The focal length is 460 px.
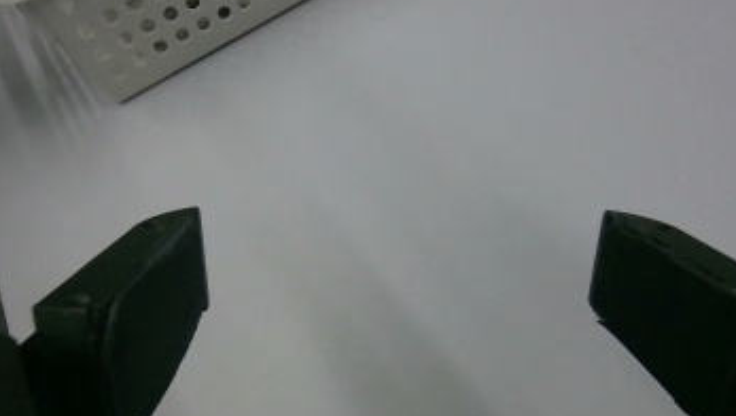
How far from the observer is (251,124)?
26.5 cm

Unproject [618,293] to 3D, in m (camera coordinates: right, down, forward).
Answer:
(0.047, 0.016, 0.088)

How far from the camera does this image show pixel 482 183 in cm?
22.4

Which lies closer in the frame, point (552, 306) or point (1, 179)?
point (552, 306)

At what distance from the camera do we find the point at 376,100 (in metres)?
0.262

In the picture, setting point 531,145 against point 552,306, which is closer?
point 552,306

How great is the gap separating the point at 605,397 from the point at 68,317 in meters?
0.176

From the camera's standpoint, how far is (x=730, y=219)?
7.79 inches

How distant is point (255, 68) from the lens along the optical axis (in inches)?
11.41

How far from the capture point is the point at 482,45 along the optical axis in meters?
0.274

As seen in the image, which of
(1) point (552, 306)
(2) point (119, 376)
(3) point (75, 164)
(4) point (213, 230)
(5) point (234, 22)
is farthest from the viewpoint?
(5) point (234, 22)

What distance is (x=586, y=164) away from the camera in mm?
222

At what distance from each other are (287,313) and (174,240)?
12.8 cm

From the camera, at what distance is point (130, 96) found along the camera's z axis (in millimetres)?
288

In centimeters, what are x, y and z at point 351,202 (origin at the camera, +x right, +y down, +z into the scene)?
(-0.8, -0.3, 22.8)

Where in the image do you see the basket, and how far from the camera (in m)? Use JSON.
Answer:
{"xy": [187, 13], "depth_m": 0.271}

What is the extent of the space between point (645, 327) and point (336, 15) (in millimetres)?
280

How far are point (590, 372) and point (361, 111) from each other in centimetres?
16.8
